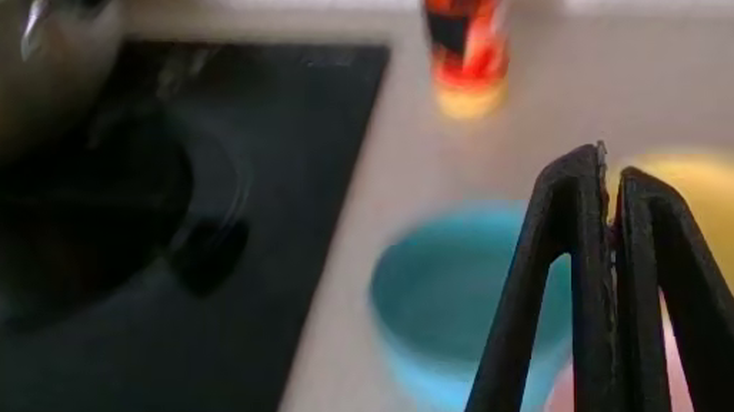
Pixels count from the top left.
Q1. Between pixel [377, 405] and pixel [703, 23], how much farther out is the latter?
A1. The gap is 209 millimetres.

Q2. Give the depth of pixel [83, 274] relative to the camera.
A2. Approximately 583 millimetres.

Q3. How far does the camera sit from pixel [391, 194]?
A3. Roughly 599 millimetres.

Q4. Guess how far pixel [709, 100] is from the lens.
A4. I'd estimate 635 millimetres.

Q5. Where along the depth axis is pixel [667, 218], counting from the camera?
A5. Somewhere near 116 millimetres.

